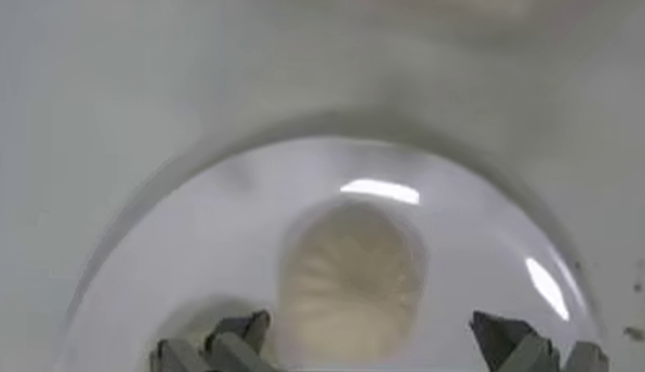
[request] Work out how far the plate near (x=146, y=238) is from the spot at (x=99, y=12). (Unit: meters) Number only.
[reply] 0.147
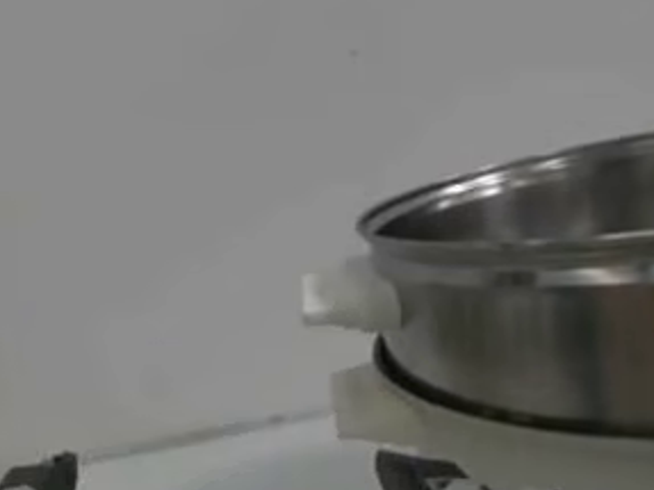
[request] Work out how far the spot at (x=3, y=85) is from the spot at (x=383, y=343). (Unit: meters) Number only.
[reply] 0.441
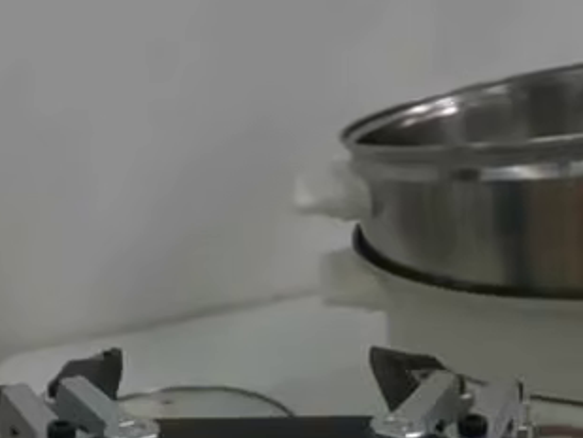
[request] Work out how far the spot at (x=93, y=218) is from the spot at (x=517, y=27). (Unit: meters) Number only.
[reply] 0.517
